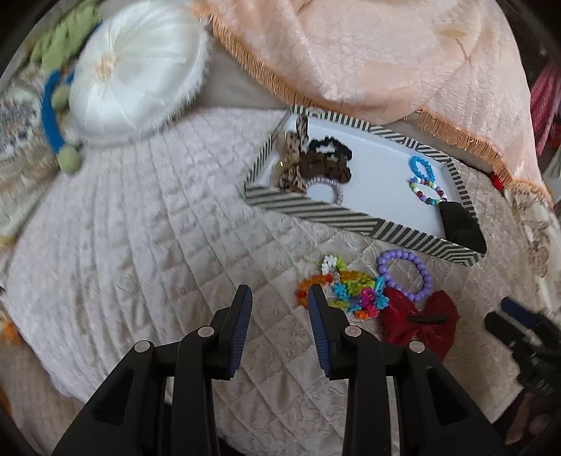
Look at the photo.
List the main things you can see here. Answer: There is a box with a striped rim, several beaded or coloured bands, dark and brown scrunched hair ties, a red fabric item, a round white cushion, a peach cloth with fringe, a quilted cover and black gripper fingers.
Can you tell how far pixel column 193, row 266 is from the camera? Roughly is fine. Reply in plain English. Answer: Pixel column 193, row 266 lies at roughly 203 mm from the camera.
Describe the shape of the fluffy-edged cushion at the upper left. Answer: The cushion is round.
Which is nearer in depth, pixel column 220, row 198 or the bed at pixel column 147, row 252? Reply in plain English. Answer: Of pixel column 220, row 198 and the bed at pixel column 147, row 252, the shallower in depth is the bed at pixel column 147, row 252.
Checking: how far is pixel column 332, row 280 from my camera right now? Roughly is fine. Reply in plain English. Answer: Looking through the camera, pixel column 332, row 280 is about 198 mm away.
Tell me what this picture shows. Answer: Black gripper fingers reach over a pale quilted surface where colourful bands and a red fabric item lie near an open box holding more small accessories.
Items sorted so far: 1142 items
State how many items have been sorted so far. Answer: 1142 items
